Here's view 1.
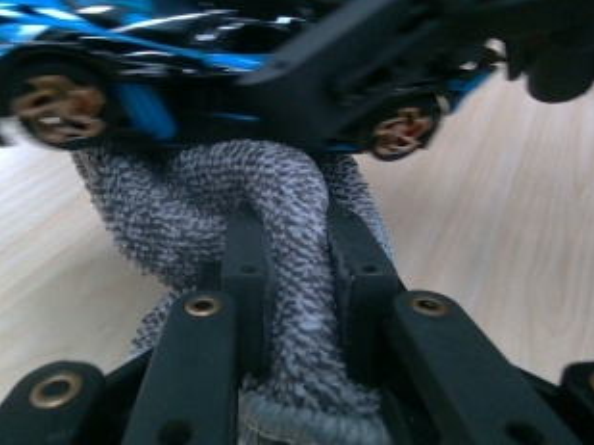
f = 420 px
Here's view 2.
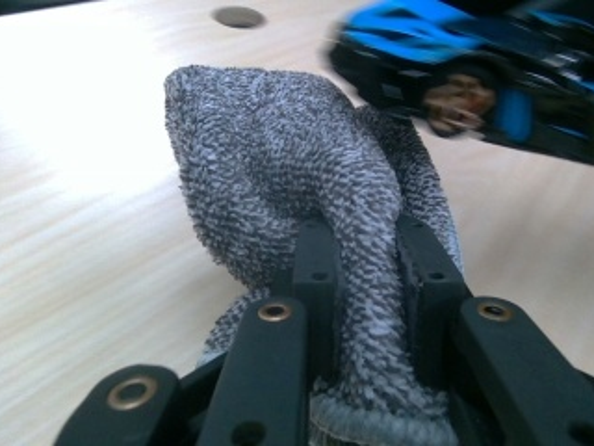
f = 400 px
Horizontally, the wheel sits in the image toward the right.
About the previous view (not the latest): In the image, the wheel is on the left.
